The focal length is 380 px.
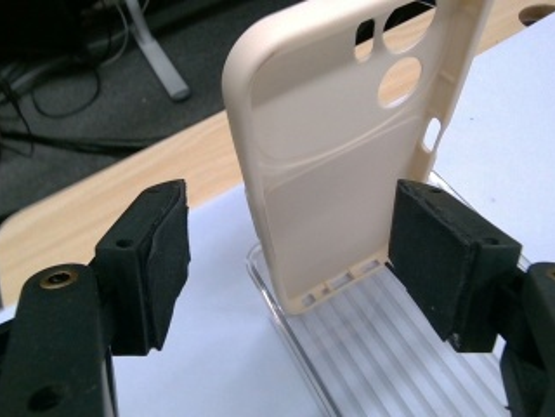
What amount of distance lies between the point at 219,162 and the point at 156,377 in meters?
0.167

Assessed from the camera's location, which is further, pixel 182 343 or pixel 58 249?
pixel 58 249

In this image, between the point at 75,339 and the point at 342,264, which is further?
the point at 342,264

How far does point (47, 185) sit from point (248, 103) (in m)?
1.236

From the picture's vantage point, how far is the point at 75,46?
1.391 m

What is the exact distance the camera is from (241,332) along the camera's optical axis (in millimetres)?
214

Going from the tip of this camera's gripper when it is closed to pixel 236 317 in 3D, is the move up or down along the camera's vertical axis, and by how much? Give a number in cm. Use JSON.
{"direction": "down", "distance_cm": 5.7}

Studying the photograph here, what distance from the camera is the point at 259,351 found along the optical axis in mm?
208

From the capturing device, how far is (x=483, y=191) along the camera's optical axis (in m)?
0.255

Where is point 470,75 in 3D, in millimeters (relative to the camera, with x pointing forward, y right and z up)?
(317, 161, 111)

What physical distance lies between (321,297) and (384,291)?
0.036 meters

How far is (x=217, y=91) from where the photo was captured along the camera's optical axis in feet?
4.220

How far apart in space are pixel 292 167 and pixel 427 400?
142 millimetres

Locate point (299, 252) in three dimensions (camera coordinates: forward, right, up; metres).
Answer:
(0.180, 0.010, -0.021)

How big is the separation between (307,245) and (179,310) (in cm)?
9.7

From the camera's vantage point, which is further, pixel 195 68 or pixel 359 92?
pixel 195 68

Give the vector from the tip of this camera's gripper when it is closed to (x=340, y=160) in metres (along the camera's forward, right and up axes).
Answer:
(0.030, 0.017, 0.025)

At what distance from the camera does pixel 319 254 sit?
193 millimetres

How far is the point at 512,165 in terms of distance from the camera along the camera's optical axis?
0.867 feet

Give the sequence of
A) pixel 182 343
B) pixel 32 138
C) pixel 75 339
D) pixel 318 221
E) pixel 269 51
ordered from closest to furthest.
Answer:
pixel 75 339, pixel 269 51, pixel 318 221, pixel 182 343, pixel 32 138

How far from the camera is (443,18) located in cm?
11.9

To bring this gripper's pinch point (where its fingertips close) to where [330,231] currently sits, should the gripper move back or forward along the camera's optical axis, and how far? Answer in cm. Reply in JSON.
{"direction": "forward", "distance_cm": 6.7}

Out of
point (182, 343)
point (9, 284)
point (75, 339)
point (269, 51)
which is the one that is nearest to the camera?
point (75, 339)

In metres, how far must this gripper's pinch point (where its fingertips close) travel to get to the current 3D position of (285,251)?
0.061

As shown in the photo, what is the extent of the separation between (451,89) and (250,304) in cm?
15.5

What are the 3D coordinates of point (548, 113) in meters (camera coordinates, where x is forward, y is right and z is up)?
(0.288, 0.204, 0.071)

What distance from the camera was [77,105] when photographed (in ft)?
4.267
